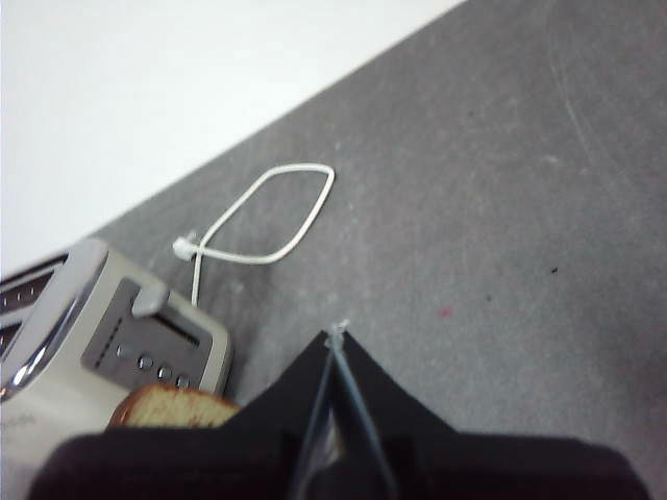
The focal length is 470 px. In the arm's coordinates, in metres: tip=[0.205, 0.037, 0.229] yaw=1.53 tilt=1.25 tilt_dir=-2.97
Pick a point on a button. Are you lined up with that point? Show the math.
Button: pixel (163, 372)
Going straight down, the gripper lands: below the picture
Gap right in the picture ≈ -0.246 m
Gap up in the picture ≈ 0.134 m
Picture right, in the arm's axes = (cos(yaw), sin(yaw)) = (cos(1.53), sin(1.53)) = (0.041, 0.999)
Picture up, in the arm's axes = (-sin(yaw), cos(yaw)) = (-0.999, 0.041)
Move = gap right · picture right + gap up · picture up = -0.246 · (0.041, 0.999) + 0.134 · (-0.999, 0.041) = (-0.144, -0.240) m
New position = tip + move = (0.205, 0.037) + (-0.144, -0.240) = (0.061, -0.203) m
Length of the move = √((-0.144)² + (-0.240)²) = 0.280 m
Lined up (within 0.02 m)? 0.280 ≥ 0.02, so no
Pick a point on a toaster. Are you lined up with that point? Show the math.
Toaster: pixel (94, 330)
Going straight down, the gripper lands: below the picture
Gap right in the picture ≈ -0.248 m
Gap up in the picture ≈ 0.134 m
Picture right, in the arm's axes = (cos(yaw), sin(yaw)) = (cos(1.53), sin(1.53)) = (0.041, 0.999)
Picture up, in the arm's axes = (-sin(yaw), cos(yaw)) = (-0.999, 0.041)
Move = gap right · picture right + gap up · picture up = -0.248 · (0.041, 0.999) + 0.134 · (-0.999, 0.041) = (-0.144, -0.242) m
New position = tip + move = (0.205, 0.037) + (-0.144, -0.242) = (0.061, -0.205) m
Length of the move = √((-0.144)² + (-0.242)²) = 0.282 m
Lined up (within 0.02 m)? 0.282 ≥ 0.02, so no
